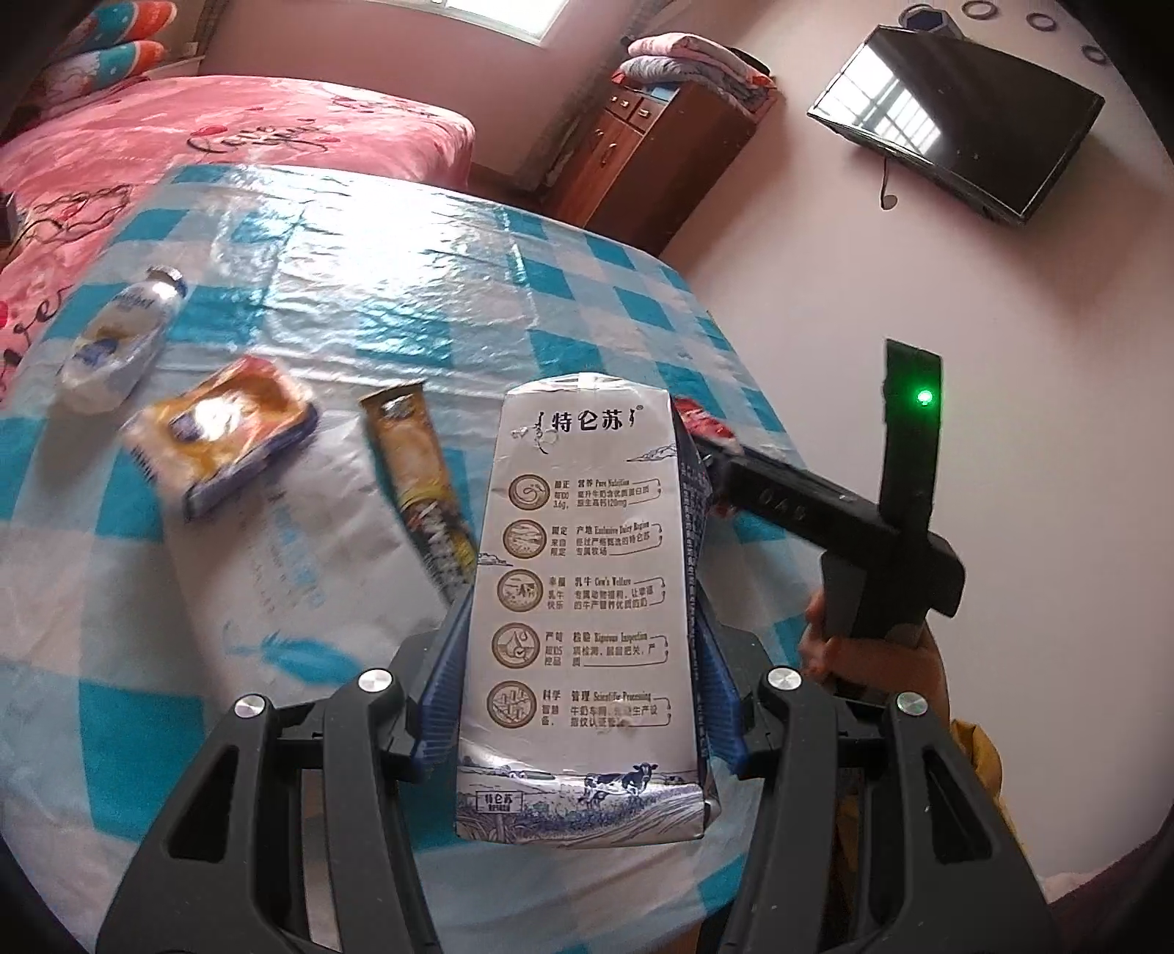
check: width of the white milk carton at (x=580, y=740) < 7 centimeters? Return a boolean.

True

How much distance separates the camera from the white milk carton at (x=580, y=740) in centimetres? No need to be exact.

8 centimeters.

